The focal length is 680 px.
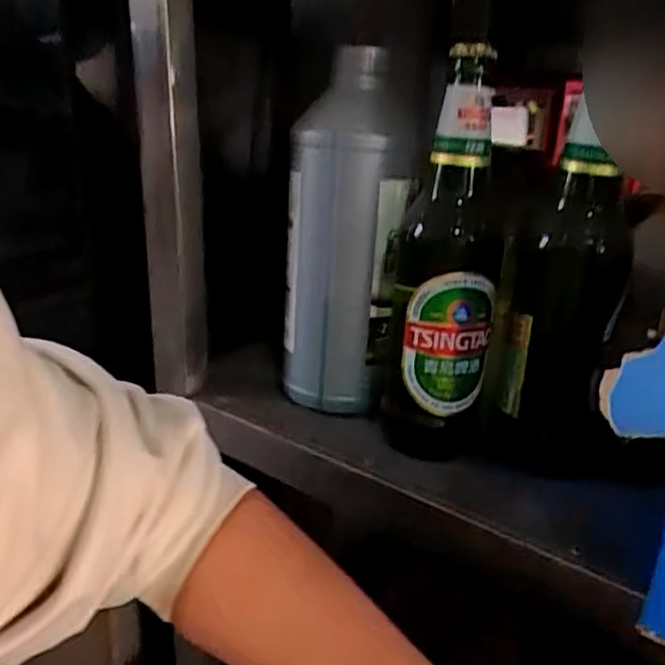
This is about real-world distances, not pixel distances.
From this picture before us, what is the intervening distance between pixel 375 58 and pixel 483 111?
7.6 centimetres

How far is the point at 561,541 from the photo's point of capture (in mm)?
383

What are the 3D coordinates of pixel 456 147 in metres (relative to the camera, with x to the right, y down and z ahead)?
(0.076, -0.113, 0.414)

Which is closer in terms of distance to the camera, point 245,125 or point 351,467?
point 351,467

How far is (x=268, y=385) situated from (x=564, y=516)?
10.30 inches

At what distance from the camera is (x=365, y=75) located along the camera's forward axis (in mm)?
456

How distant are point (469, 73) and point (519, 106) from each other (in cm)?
189.3

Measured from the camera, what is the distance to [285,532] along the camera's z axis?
0.354 metres

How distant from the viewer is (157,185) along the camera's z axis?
0.487 meters

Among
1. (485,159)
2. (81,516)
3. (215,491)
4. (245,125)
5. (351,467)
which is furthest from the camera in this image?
(245,125)

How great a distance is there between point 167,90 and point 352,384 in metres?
0.244

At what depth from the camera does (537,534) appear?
0.390m

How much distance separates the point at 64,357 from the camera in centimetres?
33.4

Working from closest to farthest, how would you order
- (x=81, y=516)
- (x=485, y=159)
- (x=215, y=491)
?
(x=81, y=516)
(x=215, y=491)
(x=485, y=159)

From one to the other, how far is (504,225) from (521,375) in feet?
0.320

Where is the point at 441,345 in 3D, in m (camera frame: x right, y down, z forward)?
(0.070, 0.008, 0.436)

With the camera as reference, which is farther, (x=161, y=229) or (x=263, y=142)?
(x=263, y=142)

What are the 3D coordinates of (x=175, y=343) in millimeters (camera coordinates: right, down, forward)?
(-132, 10, 571)

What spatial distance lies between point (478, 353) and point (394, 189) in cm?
12.9

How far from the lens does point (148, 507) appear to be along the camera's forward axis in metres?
0.333

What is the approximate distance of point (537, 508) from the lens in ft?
1.349

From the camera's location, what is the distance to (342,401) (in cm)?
51.7

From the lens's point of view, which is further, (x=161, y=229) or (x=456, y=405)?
(x=161, y=229)
